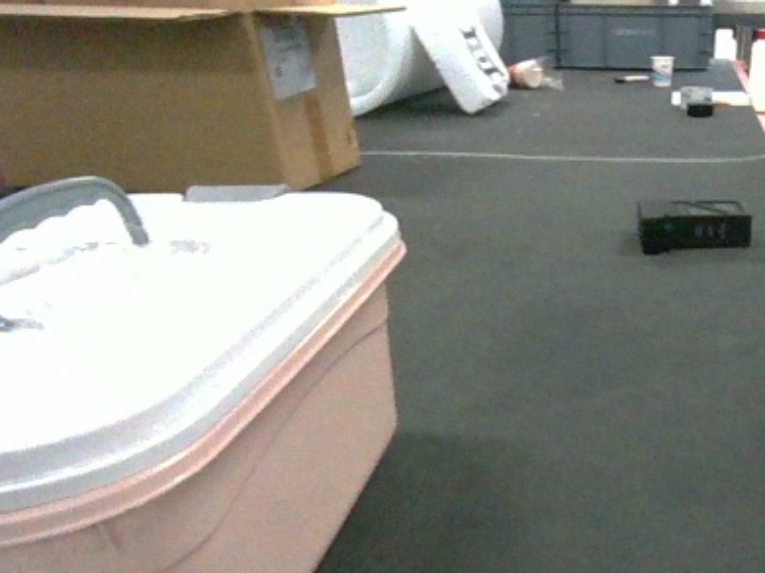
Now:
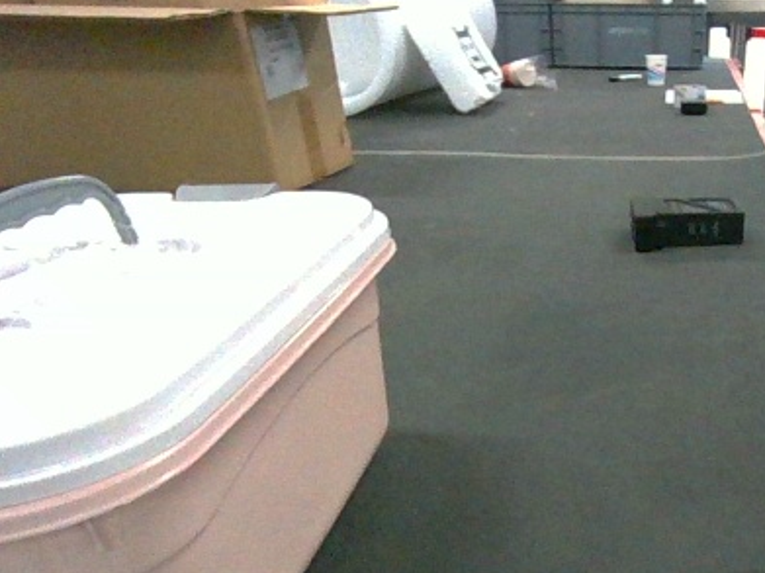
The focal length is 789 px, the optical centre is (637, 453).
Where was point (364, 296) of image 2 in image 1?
[374, 298]
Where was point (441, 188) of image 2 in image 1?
[447, 189]
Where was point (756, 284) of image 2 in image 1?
[763, 287]
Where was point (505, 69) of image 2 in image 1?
[512, 70]
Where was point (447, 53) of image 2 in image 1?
[453, 54]
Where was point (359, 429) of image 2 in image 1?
[367, 431]
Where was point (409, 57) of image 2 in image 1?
[416, 58]
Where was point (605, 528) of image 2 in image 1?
[613, 532]
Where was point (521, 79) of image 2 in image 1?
[527, 80]
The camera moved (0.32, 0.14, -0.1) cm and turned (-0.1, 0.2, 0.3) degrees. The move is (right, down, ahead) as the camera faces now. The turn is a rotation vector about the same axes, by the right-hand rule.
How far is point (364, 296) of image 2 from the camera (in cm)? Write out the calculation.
Same point in image 1: (374, 298)
Lens distortion: small
Without the rotation = (374, 298) rotated by (0.1, -0.2, -0.3) degrees = (370, 298)
Shift in x = 370 - 364 = 6 px, too small to triangulate
Estimated depth: about 45.4 cm
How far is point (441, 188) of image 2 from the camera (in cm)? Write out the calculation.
Same point in image 1: (447, 189)
Lens distortion: small
Without the rotation = (447, 189) rotated by (0.1, -0.2, -0.3) degrees = (443, 188)
Shift in x = 443 - 441 = 2 px, too small to triangulate
Estimated depth: about 121.9 cm
